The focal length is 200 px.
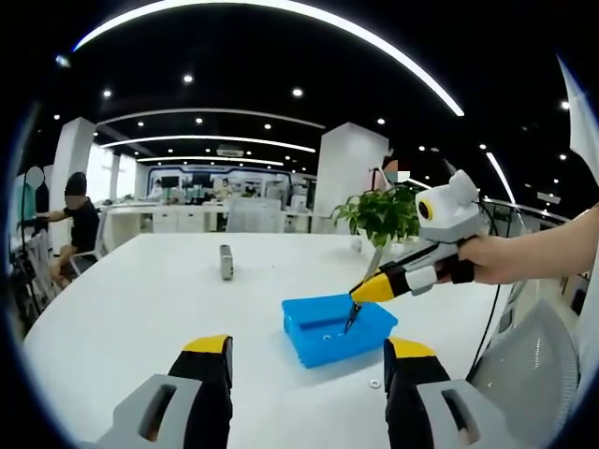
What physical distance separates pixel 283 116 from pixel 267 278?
3.755 m

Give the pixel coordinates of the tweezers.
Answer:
(353, 316)

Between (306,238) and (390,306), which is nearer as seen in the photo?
(390,306)

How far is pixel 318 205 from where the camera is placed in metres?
3.688

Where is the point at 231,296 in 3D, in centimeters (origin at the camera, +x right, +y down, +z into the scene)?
(-17.8, 12.0, 41.3)

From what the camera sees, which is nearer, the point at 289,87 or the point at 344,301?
the point at 344,301

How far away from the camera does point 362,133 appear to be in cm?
298.9

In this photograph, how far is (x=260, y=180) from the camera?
4810 millimetres

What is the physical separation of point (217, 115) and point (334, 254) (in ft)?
13.006

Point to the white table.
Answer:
[139, 309]

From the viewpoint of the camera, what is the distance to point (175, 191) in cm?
400.9

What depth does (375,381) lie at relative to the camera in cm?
21.5

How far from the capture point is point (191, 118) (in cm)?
290.2

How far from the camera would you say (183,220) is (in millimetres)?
2149

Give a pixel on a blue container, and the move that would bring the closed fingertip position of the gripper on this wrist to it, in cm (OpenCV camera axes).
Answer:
(337, 328), offset (4.7, 10.0, 22.5)

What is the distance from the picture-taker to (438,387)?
47 mm

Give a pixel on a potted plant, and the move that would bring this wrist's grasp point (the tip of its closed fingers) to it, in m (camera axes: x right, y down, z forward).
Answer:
(383, 213), offset (0.270, -0.168, 0.580)

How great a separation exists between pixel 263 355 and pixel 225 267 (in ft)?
0.943

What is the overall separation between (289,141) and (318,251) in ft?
14.675

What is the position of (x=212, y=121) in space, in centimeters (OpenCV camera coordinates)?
(-207.1, -260.9, 325.2)

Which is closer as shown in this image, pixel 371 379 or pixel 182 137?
pixel 371 379
